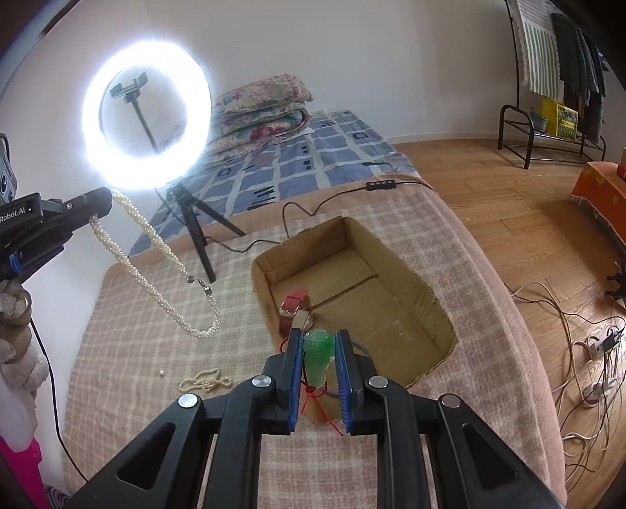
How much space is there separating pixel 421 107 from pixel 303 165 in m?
1.204

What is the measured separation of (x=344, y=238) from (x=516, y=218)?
3.140 ft

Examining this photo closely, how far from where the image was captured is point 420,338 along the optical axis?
26.8cm

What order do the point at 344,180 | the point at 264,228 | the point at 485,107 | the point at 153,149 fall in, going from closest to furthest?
the point at 153,149 < the point at 264,228 < the point at 344,180 < the point at 485,107

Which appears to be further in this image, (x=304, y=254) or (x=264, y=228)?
(x=264, y=228)

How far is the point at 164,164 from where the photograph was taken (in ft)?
1.035

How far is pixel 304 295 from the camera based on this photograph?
0.986 feet

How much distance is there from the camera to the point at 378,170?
23.96 inches

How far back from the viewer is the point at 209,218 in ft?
2.123

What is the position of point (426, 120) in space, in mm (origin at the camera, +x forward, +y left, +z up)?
(1322, -787, 1076)

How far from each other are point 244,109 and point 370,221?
0.830 m

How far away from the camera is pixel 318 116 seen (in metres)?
1.267

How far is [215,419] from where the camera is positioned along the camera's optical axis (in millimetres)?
62

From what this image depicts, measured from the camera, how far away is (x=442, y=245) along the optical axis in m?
0.355

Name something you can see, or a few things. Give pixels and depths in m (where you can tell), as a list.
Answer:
- tripod [189,210]: 0.403 m
- open cardboard box [427,291]: 0.253 m
- necklace [156,269]
- red cord [311,391]
- small pearl bracelet [205,382]
- blanket [137,352]: 0.365 m

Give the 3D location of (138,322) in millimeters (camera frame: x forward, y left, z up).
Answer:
(419, 389, -111)

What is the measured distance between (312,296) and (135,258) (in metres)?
0.618

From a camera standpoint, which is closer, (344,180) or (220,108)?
(344,180)
